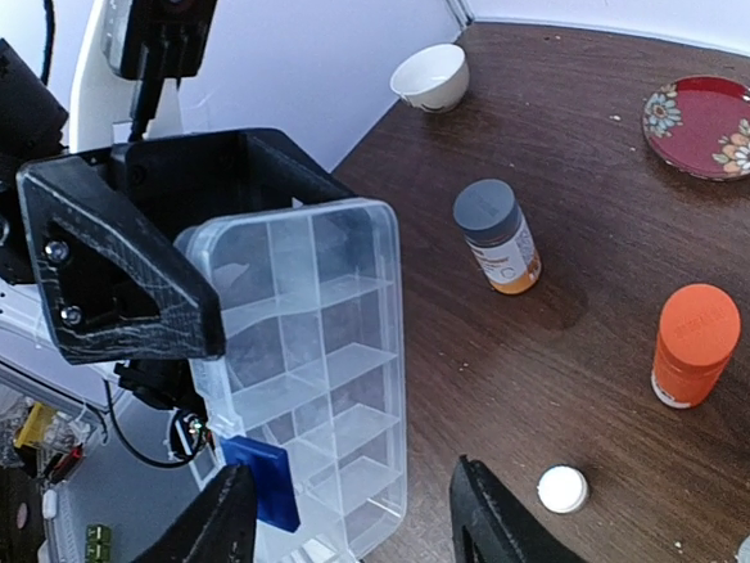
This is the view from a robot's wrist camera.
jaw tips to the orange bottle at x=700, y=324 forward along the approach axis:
9 centimetres
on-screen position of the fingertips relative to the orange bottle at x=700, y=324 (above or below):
below
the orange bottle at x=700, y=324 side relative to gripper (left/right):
right
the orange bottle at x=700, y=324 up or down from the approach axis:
down
